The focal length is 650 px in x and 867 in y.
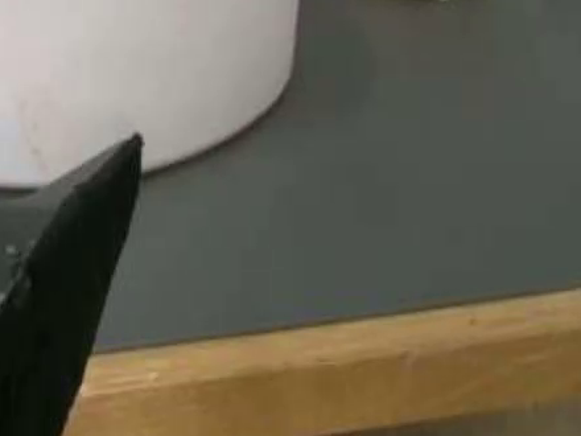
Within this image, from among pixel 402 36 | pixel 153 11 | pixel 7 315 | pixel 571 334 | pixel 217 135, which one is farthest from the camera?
pixel 402 36

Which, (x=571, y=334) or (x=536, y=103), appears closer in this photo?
(x=571, y=334)

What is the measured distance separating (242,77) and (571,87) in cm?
16.8

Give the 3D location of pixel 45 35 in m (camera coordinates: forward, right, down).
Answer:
(0.243, -0.090, -0.051)

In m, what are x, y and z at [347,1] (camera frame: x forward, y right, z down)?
(0.435, 0.040, -0.111)

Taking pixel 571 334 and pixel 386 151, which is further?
pixel 386 151

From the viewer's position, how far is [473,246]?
0.742 feet

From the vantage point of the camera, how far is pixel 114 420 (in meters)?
0.201

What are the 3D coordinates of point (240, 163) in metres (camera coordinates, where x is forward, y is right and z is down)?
(0.277, -0.020, -0.018)

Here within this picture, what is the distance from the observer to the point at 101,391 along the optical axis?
197 mm

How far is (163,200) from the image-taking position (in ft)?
0.852

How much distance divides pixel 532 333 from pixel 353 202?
0.257 feet

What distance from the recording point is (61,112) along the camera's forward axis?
0.850ft

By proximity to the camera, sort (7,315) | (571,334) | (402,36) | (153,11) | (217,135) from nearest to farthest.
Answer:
1. (7,315)
2. (571,334)
3. (153,11)
4. (217,135)
5. (402,36)

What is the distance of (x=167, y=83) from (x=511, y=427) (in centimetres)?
111.4

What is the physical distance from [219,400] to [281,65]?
5.42 inches

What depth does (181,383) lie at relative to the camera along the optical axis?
0.654 ft

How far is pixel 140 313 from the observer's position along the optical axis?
21.3 cm

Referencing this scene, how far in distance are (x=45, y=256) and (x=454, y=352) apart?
14.1cm

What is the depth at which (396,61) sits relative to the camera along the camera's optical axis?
0.353 meters

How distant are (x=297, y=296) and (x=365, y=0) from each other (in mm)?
264

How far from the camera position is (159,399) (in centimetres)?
20.0

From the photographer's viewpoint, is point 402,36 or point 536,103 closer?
point 536,103
